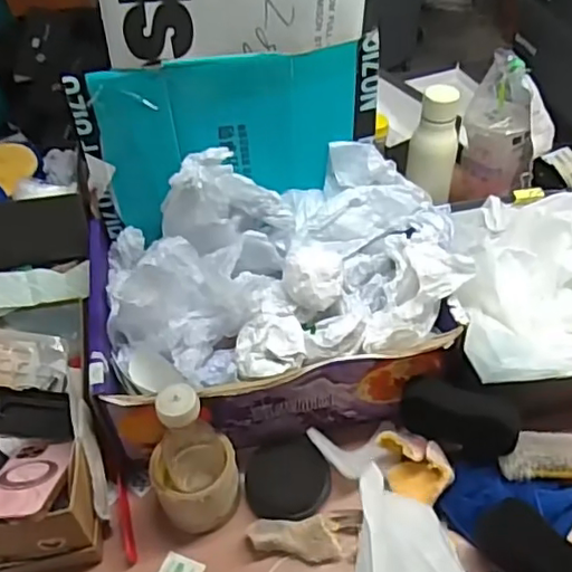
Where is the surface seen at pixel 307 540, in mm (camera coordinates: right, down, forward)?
(22, 263, 670)

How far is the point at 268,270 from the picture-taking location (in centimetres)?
82.4

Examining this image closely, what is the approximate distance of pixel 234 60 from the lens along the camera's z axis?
747 millimetres

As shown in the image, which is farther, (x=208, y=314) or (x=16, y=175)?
(x=16, y=175)

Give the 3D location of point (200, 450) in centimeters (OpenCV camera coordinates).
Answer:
(-8.9, 17.2, 67.9)

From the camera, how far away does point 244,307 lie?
0.715 metres

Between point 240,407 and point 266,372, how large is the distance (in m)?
0.048

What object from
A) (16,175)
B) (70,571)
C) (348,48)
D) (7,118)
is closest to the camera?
(70,571)

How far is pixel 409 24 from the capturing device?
103.47 inches

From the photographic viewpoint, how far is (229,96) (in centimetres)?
77.2

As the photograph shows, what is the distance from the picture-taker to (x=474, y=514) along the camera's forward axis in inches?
26.85

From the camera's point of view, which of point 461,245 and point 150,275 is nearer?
point 150,275

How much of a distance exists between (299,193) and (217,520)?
0.407m

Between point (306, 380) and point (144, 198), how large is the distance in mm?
330

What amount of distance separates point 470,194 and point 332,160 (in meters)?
0.272

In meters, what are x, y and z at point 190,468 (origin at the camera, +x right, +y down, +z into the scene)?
(-0.102, 0.194, 0.691)

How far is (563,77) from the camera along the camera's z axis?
113.6 cm

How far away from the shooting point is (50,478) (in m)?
0.648

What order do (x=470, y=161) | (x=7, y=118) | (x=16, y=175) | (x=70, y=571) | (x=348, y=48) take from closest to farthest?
(x=70, y=571)
(x=348, y=48)
(x=16, y=175)
(x=470, y=161)
(x=7, y=118)

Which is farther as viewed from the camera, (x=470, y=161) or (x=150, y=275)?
(x=470, y=161)

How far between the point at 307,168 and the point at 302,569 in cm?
47.6

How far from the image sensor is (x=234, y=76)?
0.757m

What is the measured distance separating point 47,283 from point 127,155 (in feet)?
0.631
